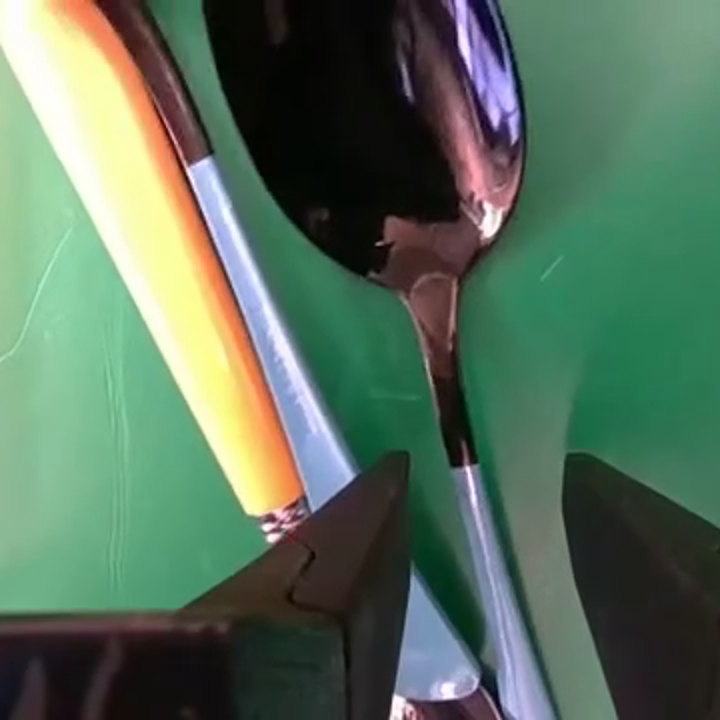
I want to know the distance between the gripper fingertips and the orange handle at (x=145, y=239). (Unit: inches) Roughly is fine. Roughly 3 in
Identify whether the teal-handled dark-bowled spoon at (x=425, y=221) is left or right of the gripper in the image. Left
